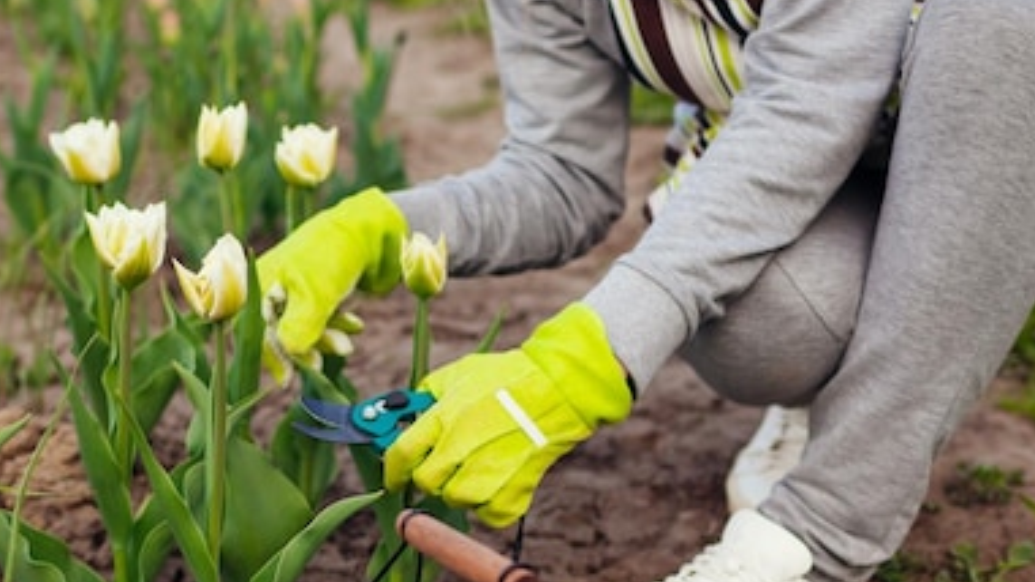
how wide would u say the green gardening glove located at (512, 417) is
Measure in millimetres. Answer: Probably around 105 mm.
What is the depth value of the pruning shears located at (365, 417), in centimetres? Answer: It's about 191.4 cm away.
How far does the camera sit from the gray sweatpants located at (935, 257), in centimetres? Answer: I'd estimate 201.0 cm.
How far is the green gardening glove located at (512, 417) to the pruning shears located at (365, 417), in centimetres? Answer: 12.1 cm or so.
